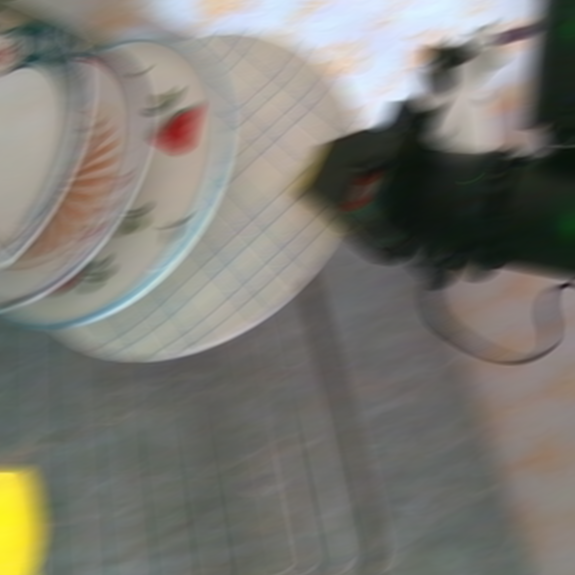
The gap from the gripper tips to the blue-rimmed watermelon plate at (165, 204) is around 315 mm.
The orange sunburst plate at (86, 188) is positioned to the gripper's left.
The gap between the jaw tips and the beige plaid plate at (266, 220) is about 326 mm.
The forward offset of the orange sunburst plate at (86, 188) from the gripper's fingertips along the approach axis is 292 mm.
